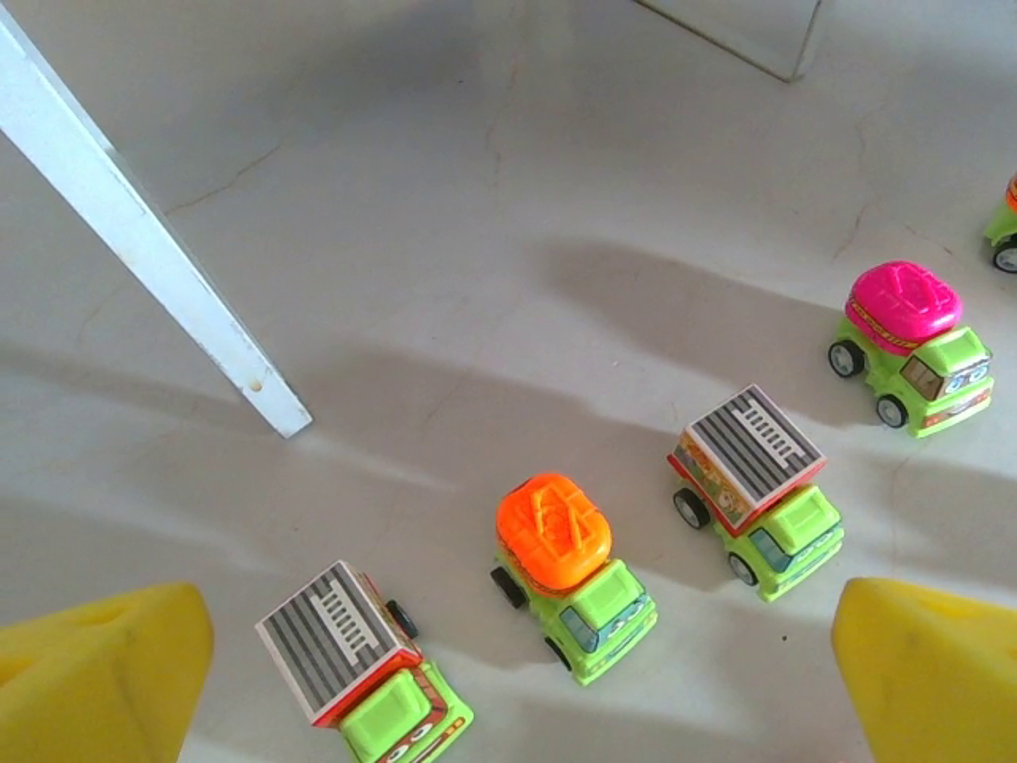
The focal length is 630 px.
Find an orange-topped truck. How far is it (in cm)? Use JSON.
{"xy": [556, 568], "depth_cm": 15.6}
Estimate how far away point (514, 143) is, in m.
0.291
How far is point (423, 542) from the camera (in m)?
0.197
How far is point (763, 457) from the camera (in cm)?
16.6
